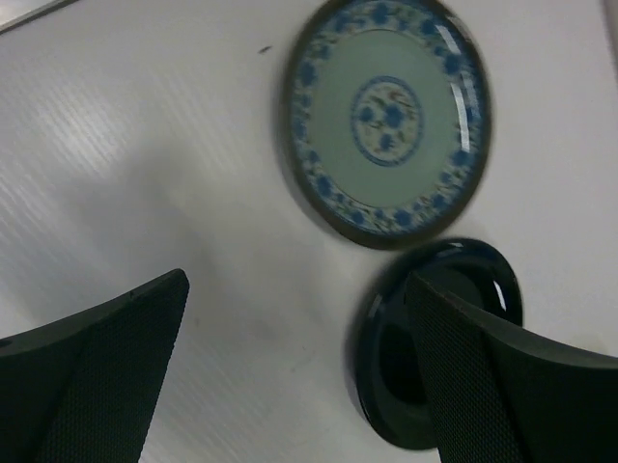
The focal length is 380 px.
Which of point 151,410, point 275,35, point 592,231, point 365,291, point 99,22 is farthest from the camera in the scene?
point 592,231

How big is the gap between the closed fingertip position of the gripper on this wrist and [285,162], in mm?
82

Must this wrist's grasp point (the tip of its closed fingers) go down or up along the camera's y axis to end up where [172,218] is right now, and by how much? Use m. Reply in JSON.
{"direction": "up", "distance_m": 0.025}

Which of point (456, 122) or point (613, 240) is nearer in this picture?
point (456, 122)

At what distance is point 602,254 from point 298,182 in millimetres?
319

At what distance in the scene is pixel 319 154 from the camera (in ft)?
0.70

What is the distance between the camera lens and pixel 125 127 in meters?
0.17

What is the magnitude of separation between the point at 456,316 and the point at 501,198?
0.22 metres

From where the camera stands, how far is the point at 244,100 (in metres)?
0.20

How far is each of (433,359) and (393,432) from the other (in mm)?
161

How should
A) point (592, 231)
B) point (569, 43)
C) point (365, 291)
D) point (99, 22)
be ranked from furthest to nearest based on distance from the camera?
point (592, 231), point (569, 43), point (365, 291), point (99, 22)

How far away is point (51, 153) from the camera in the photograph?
0.16 metres

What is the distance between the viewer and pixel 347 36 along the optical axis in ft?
0.69

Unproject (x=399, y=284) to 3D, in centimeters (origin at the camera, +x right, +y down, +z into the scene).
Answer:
(5.6, 3.0, 23.4)

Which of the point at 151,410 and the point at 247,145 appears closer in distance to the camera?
the point at 151,410

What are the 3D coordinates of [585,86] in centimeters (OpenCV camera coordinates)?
(23.0, -12.4, 31.2)

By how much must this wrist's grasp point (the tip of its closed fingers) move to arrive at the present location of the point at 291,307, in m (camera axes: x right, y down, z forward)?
(-0.004, 0.025, 0.071)

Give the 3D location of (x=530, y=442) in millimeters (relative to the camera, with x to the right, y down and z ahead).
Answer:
(39, 37, 67)

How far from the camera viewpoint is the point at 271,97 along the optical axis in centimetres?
20.1

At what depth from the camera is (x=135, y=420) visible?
105mm

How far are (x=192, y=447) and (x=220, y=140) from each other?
166mm

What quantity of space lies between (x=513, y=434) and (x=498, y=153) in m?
0.25

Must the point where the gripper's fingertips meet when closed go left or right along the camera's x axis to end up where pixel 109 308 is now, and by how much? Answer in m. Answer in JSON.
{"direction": "left", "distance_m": 0.047}

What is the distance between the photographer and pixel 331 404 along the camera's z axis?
241 mm

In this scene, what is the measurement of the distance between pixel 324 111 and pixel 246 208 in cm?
7.0

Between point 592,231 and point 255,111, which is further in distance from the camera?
point 592,231

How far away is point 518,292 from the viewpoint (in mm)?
279
